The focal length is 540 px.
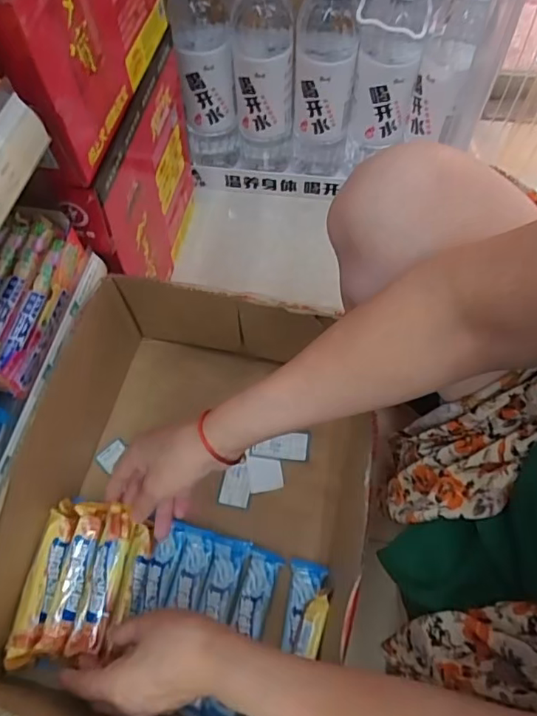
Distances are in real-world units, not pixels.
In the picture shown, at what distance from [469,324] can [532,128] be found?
2.164 ft

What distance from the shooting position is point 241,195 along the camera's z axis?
36.76 inches

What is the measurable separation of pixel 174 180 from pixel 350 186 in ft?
1.45

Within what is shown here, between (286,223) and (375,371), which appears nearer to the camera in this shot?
(375,371)

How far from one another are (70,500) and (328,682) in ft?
1.03

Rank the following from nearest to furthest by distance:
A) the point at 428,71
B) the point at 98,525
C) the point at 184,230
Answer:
1. the point at 98,525
2. the point at 428,71
3. the point at 184,230

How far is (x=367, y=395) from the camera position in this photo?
360 millimetres

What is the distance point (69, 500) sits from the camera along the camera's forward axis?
53.6 cm

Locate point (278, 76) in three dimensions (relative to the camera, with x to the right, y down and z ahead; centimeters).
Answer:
(1.4, -40.5, 73.6)

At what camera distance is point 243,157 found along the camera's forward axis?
3.008 ft

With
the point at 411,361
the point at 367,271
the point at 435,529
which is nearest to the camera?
the point at 411,361

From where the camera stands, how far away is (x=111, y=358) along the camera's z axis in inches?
23.01

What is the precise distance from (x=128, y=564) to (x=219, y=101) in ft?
2.14

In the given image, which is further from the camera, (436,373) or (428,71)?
(428,71)

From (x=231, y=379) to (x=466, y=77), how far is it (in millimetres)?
526

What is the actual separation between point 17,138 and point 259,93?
0.48 metres

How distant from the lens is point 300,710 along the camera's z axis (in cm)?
32.0

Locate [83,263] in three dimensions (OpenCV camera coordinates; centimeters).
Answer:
(-19.1, -9.9, 54.8)

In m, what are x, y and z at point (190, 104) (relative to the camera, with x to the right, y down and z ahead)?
(-0.120, -0.388, 0.787)

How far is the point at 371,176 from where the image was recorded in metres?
0.36

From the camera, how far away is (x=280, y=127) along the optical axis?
82.1 cm

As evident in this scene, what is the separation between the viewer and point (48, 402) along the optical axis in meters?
0.54

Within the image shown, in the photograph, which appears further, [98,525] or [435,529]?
[98,525]
